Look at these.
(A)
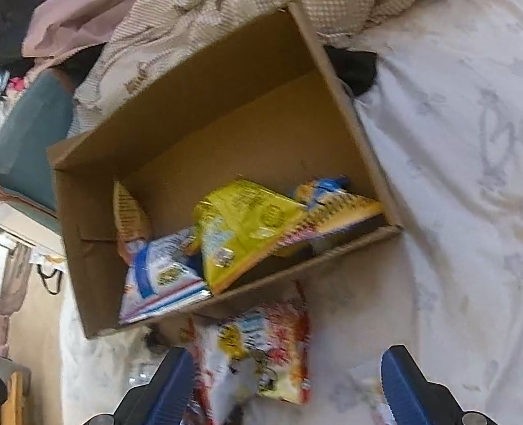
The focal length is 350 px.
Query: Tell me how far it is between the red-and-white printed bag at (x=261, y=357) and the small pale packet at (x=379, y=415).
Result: 9.4 centimetres.
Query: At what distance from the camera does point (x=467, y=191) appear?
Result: 24.3 centimetres.
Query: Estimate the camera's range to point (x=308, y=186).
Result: 26.2 centimetres.
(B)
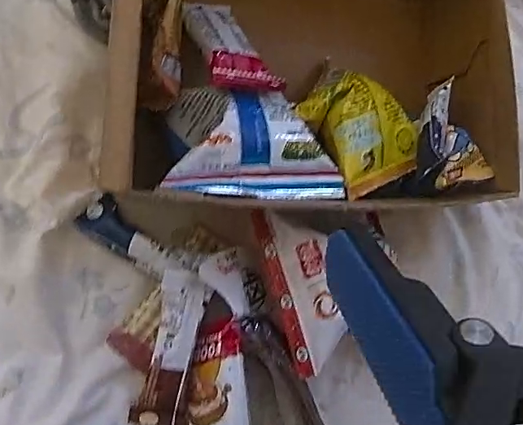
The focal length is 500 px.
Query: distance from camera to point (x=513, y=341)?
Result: 37.3 centimetres.
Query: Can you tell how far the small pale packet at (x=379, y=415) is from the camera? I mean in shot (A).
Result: 20.1 centimetres.
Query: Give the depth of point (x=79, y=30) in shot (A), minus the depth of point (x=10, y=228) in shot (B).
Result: 60.8 centimetres.
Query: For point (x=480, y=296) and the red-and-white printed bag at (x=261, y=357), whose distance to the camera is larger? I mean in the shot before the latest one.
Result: The red-and-white printed bag at (x=261, y=357).
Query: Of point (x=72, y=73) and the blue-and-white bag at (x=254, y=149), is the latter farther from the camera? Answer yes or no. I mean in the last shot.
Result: No.
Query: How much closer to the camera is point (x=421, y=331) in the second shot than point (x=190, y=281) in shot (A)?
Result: 18.2 centimetres.
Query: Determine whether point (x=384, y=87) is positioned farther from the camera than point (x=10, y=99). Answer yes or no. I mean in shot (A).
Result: No.
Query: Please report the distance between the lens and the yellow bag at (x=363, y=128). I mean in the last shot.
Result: 30.6 centimetres.
